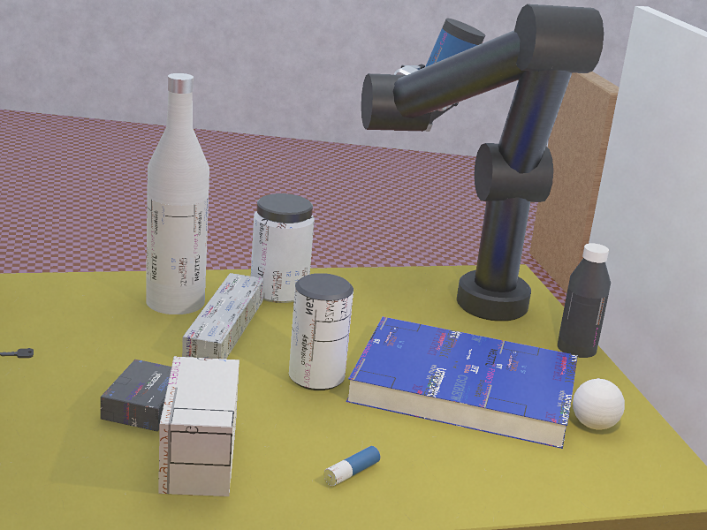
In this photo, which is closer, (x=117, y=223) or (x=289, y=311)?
(x=289, y=311)

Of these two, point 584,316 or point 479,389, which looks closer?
point 479,389

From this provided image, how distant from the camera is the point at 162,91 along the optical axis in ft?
14.978

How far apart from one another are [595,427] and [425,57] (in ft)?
11.268

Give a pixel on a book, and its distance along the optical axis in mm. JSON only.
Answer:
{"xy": [466, 381], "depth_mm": 1213}

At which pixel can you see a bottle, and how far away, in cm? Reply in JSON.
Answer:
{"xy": [585, 304], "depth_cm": 132.5}

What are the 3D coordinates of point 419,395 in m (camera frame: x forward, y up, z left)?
(1.180, -0.145, -0.073)

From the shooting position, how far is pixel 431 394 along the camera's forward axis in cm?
117.9

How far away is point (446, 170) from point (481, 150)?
9.947 feet

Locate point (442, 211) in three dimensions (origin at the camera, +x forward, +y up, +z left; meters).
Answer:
(3.969, 0.199, -0.331)

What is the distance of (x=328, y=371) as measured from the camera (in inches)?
47.69

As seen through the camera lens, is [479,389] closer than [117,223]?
Yes

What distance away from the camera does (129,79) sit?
4551mm

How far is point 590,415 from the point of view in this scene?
1.173 m

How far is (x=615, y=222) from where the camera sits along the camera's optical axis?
5.103 ft

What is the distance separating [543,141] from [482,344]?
26.4 cm

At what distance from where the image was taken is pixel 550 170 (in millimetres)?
1361

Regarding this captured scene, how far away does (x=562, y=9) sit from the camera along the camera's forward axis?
122.3 centimetres

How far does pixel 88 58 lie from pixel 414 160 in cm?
145.0
